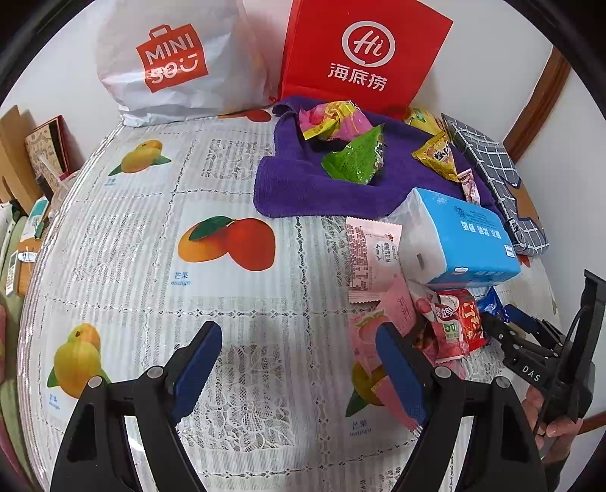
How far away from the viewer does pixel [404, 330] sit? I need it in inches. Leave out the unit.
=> 5.8
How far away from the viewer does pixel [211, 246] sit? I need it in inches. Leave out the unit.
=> 7.1
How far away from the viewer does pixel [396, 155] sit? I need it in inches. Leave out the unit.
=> 12.3
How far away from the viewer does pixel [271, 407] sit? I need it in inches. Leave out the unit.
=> 5.2
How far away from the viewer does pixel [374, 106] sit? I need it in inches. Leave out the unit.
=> 12.4
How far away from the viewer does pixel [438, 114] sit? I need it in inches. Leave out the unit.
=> 15.9
